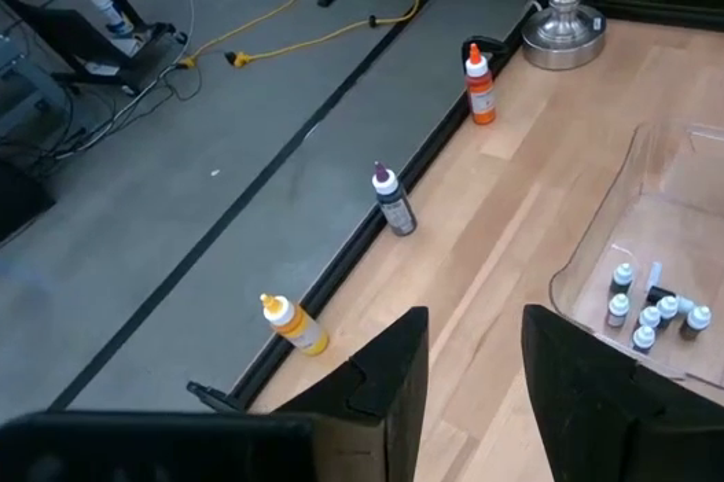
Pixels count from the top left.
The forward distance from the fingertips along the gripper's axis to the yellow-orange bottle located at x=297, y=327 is 12 inches.
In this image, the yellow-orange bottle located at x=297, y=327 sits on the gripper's left.
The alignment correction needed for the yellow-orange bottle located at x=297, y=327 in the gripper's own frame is 6 inches to the left and 7 inches down.
